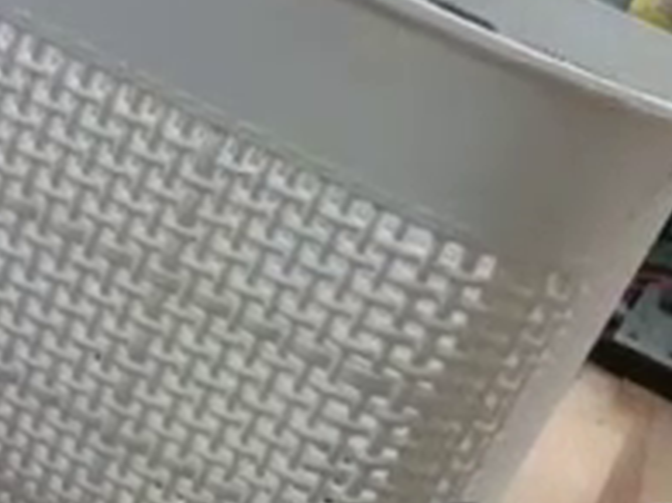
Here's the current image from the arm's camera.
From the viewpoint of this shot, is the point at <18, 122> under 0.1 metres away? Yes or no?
No
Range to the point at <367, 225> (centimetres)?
14.1 centimetres
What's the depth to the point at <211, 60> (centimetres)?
14.4 centimetres
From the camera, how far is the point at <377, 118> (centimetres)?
13.7 centimetres
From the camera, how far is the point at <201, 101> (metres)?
0.146 metres
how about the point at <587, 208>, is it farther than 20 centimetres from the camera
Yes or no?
No
